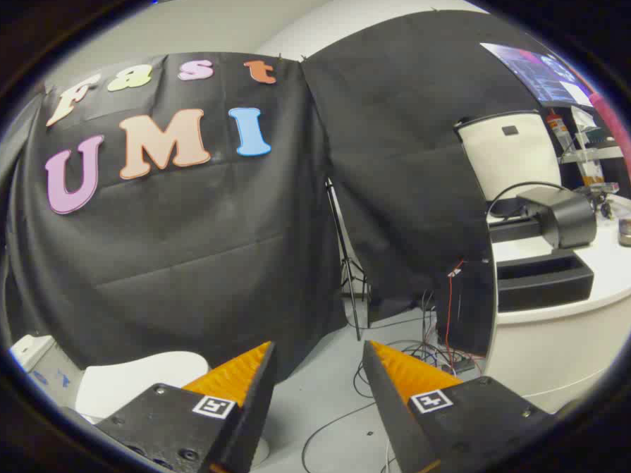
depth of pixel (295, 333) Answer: 81.6 cm
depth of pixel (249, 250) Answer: 77.0 cm
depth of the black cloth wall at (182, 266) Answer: 64.2 cm
